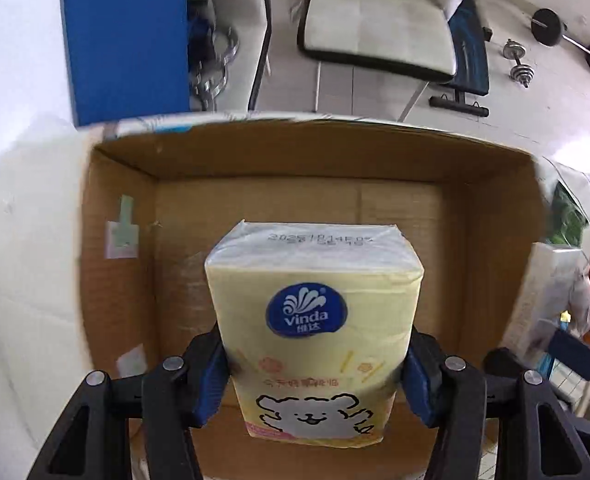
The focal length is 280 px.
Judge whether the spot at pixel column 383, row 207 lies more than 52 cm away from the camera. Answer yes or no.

no

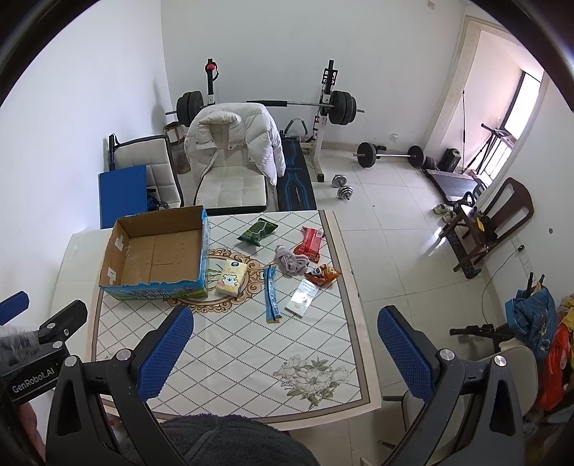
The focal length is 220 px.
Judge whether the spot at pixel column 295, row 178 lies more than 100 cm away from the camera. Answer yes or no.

yes

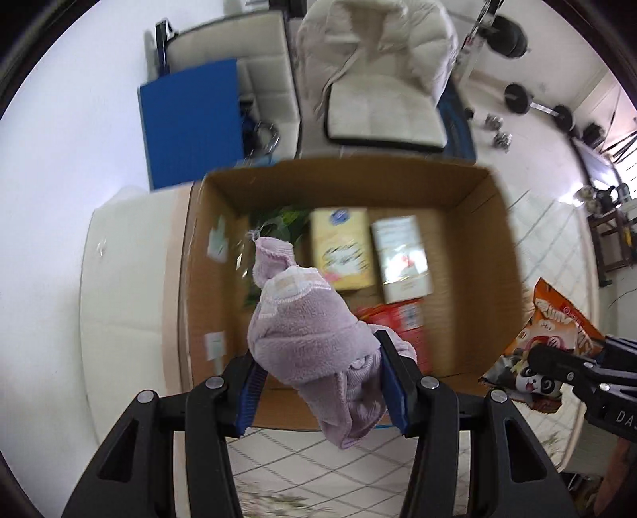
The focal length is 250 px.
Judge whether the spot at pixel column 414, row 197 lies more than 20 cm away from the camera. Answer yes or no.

yes

